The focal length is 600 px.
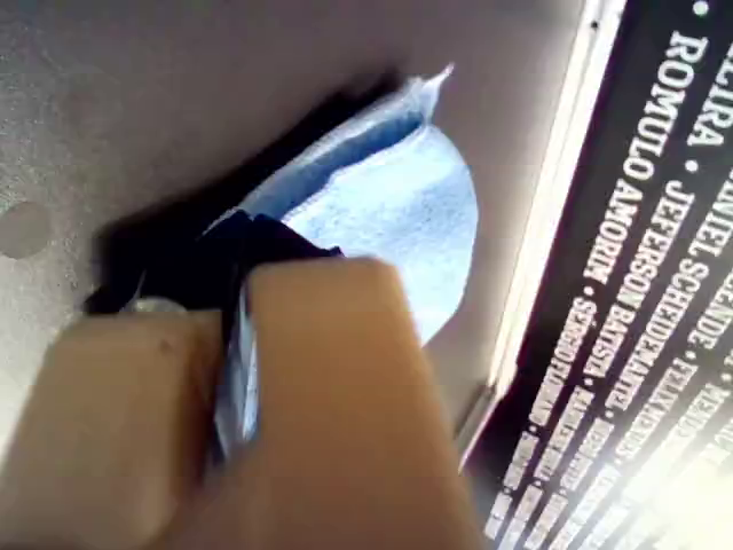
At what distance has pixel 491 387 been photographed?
0.81 metres
